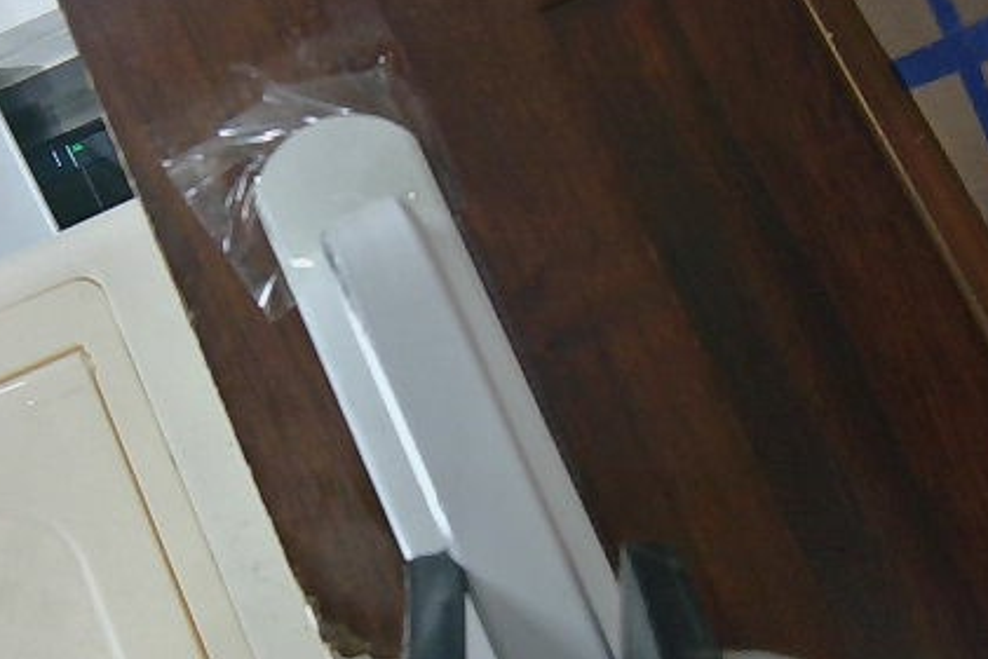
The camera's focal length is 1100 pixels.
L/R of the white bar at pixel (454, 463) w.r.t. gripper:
left
